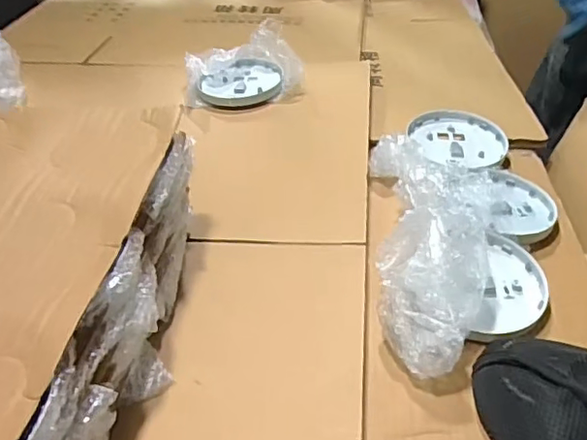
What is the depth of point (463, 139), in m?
0.800
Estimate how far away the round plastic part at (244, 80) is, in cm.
89.9
